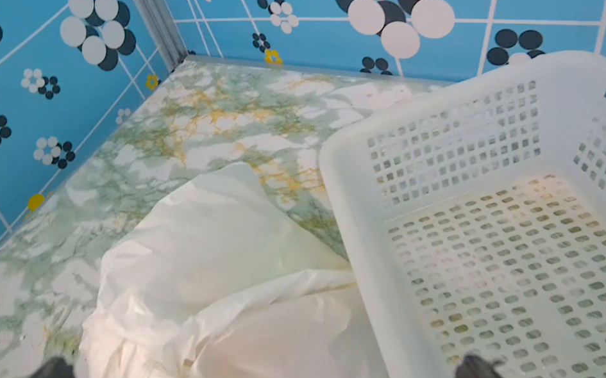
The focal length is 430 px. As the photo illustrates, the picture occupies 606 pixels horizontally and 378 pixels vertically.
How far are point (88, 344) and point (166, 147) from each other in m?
0.405

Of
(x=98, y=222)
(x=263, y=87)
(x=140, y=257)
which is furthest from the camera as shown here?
(x=263, y=87)

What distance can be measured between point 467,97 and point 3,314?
577mm

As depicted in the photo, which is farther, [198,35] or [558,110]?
[198,35]

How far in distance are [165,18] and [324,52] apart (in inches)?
13.49

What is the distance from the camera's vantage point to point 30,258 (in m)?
0.564

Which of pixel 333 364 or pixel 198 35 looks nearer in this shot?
pixel 333 364

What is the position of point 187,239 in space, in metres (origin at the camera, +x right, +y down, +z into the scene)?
(-0.083, 0.032, 0.305)

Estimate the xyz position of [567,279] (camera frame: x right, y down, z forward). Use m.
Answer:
(0.215, 0.067, 0.389)

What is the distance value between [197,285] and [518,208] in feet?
1.035

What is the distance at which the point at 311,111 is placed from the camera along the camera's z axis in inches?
24.01

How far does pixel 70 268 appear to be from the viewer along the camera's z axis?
536mm

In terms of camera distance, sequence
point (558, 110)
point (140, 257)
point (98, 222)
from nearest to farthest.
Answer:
point (140, 257)
point (558, 110)
point (98, 222)

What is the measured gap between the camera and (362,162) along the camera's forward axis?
41.6 cm

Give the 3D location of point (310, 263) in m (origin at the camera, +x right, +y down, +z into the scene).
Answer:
(0.005, 0.055, 0.364)

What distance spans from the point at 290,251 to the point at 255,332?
0.078m

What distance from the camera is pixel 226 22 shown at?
0.735 m

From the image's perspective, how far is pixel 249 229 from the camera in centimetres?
34.7

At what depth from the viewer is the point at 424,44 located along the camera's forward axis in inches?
23.21

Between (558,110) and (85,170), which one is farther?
(85,170)

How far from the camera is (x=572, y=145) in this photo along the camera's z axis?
1.435 ft

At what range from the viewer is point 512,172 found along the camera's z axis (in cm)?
45.9

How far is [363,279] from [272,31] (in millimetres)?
502
